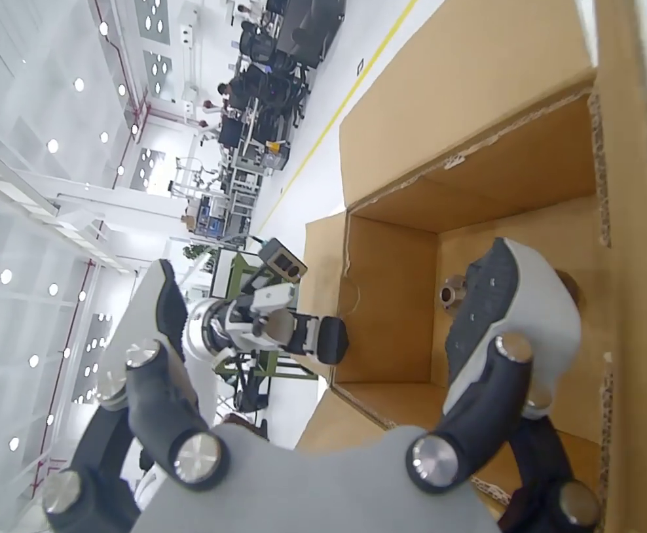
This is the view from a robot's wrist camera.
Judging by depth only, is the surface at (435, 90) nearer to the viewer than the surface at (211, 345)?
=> yes
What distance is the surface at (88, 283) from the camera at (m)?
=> 6.343
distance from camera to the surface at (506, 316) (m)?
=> 0.075
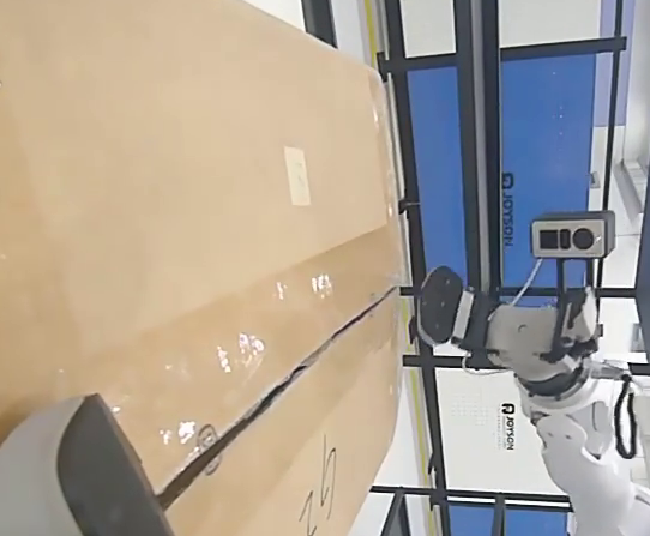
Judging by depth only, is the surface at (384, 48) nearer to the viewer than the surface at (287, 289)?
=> no
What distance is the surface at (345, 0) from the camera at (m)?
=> 2.828
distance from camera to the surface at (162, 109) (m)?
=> 0.162
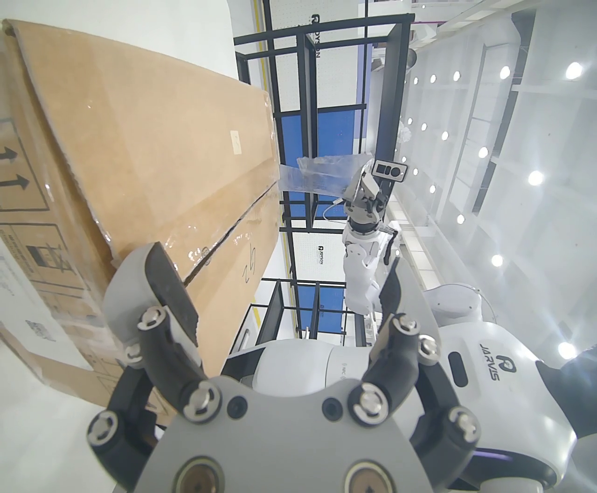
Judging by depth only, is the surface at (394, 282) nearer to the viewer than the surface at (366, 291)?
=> yes
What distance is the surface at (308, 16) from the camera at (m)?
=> 2.199
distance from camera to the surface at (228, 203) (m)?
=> 0.210
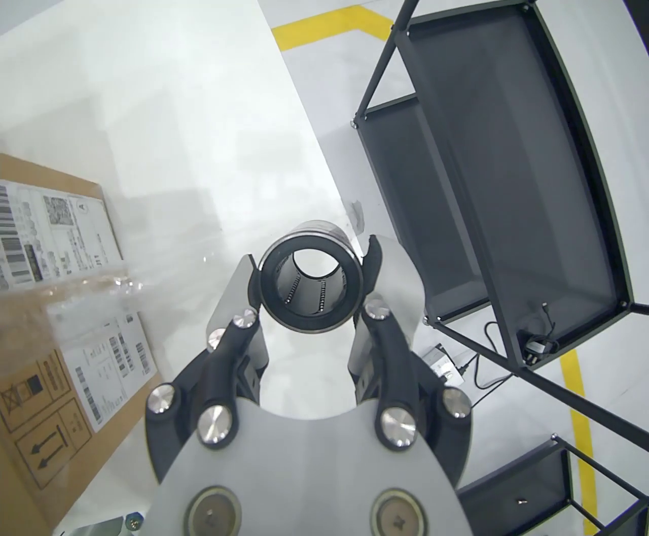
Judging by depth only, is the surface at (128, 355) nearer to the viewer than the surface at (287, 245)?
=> no
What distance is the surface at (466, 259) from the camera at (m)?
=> 0.882
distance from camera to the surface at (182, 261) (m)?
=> 0.259
